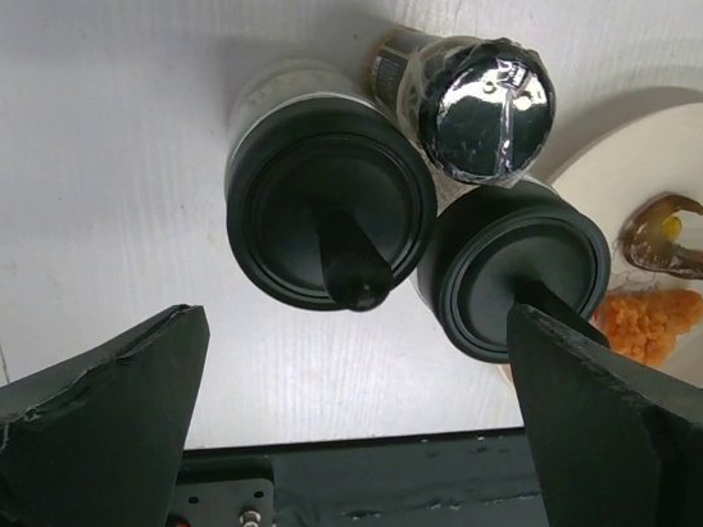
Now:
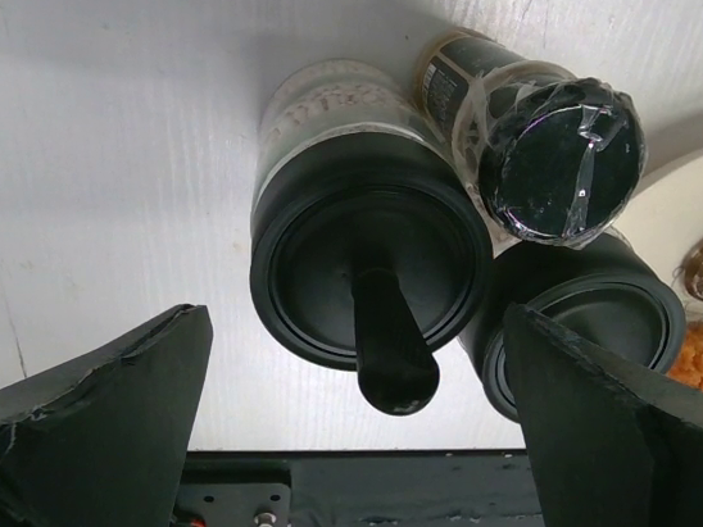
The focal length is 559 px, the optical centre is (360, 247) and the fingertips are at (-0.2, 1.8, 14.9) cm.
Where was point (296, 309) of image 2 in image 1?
[271, 256]
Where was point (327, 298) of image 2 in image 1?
[296, 241]
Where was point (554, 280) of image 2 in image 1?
[493, 217]
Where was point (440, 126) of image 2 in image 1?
[388, 105]
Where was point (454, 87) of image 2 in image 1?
[397, 67]
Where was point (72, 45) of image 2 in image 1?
[52, 52]
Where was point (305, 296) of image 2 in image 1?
[277, 244]
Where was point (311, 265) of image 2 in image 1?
[280, 213]
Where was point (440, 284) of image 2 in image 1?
[394, 223]
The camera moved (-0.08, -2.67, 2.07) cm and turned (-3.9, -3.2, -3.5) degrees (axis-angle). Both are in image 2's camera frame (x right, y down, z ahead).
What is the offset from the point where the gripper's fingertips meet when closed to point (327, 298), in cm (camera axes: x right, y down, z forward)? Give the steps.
Same point in image 1: (296, 241)
Lens distortion: small
Corrected for the turn = (296, 241) rotated by (3.9, 3.2, 3.5) degrees = (329, 200)
Parallax in y = 200 - 298 = -98 px
Pixels from centre = 200 - 247 = -47 px
Depth = (focal length * move down - pixels from centre * move ahead) / parallax = (559 * (-2.67) - (-47) * 2.07) / (-98) = (-1492.53 - (-97.29)) / (-98) = -1395.24 / (-98) = 14.2 cm
Right of the camera = (x - centre x) * depth / focal length = (327 - 360) * 14.2 / 559 = -0.8 cm
Down from the camera = (y - centre y) * depth / focal length = (298 - 247) * 14.2 / 559 = 1.3 cm
From the fingertips = (right, down, depth) - fingertips = (-0.8, 1.3, 14.2) - (-0.2, 1.8, 14.9) = (-0.6, -0.5, -0.7) cm
Would the fingertips close on that exact spot? yes
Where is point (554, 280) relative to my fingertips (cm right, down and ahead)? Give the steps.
Same point in image 1: (493, 217)
Lens distortion: small
Corrected for the turn = (493, 217) rotated by (3.9, 3.2, 3.5) degrees = (530, 187)
Parallax in y = 187 - 280 = -93 px
Pixels from centre = 187 - 247 = -60 px
Depth = (focal length * move down - pixels from centre * move ahead) / parallax = (559 * (-2.67) - (-60) * 2.07) / (-93) = (-1492.53 - (-124.2)) / (-93) = -1368.33 / (-93) = 14.7 cm
Right of the camera = (x - centre x) * depth / focal length = (554 - 360) * 14.7 / 559 = 5.1 cm
Down from the camera = (y - centre y) * depth / focal length = (280 - 247) * 14.7 / 559 = 0.9 cm
From the fingertips = (right, down, depth) - fingertips = (5.1, 0.9, 14.7) - (-0.2, 1.8, 14.9) = (5.3, -0.9, -0.2) cm
Would the fingertips close on that exact spot? no
